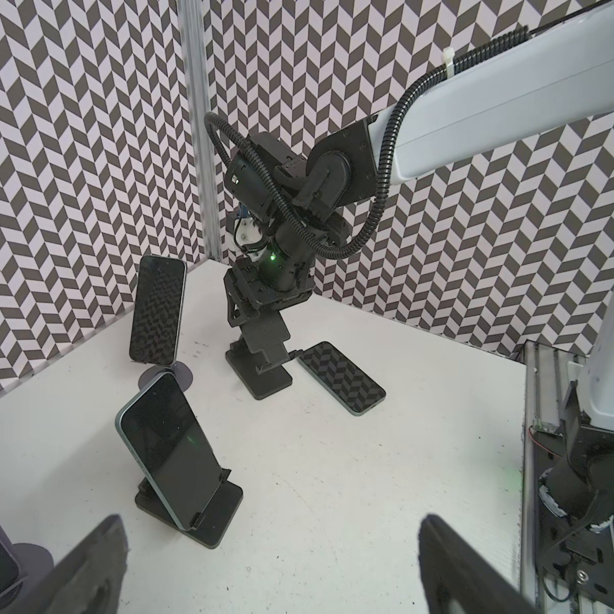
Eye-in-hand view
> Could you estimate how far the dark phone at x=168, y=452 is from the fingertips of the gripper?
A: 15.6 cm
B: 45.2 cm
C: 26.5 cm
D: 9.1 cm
C: 26.5 cm
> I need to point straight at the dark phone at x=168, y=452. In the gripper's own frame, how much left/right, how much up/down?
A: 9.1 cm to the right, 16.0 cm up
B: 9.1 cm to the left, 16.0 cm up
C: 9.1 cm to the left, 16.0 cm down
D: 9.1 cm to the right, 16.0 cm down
C: 9.1 cm to the left, 16.0 cm down
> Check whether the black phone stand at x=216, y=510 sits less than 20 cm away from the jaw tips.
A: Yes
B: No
B: No
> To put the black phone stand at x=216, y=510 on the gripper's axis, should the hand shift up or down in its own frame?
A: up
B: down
B: down
